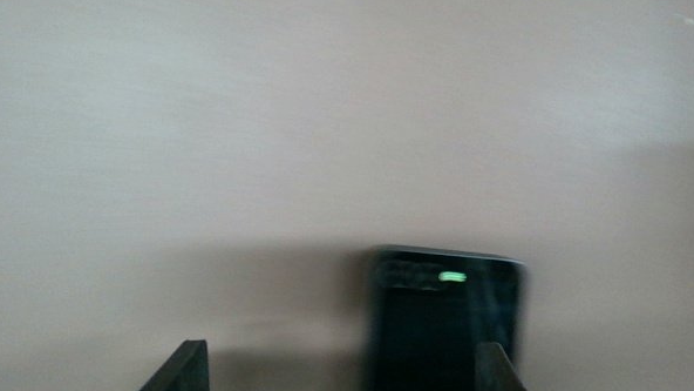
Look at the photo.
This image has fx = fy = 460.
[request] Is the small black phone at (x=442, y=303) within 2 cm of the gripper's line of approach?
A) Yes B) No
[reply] B)
